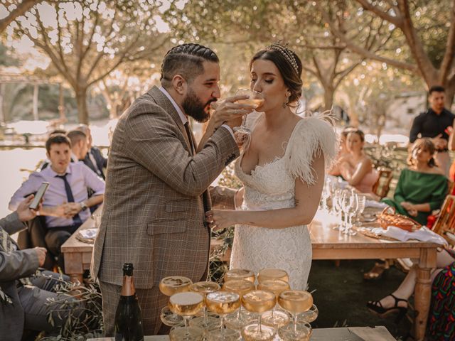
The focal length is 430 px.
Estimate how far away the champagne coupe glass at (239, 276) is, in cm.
151.5
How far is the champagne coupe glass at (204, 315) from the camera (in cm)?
145.1
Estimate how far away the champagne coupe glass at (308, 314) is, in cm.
147.8
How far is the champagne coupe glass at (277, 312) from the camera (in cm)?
145.1
